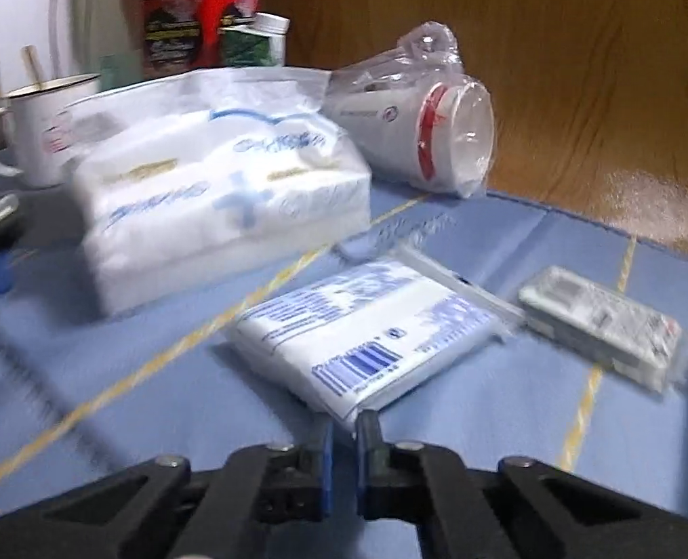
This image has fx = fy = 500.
What distance is the surface at 655,141 from the camera at? No need to be exact. Roughly 318 millimeters from the viewpoint.
In this image, which is closer: the surface at 375,89 or the surface at 308,179? The nearer one is the surface at 308,179.
What depth does the camera see the surface at 367,135 at? No need to be exact. The surface at 367,135 sits about 367 millimeters away.
From this vantage point, how far off is the surface at 386,361? No need to be exact. Somewhere near 169 millimeters.
which of the surface at 502,374 and the surface at 501,550 does the camera see from farther away The surface at 502,374, it's more distant.
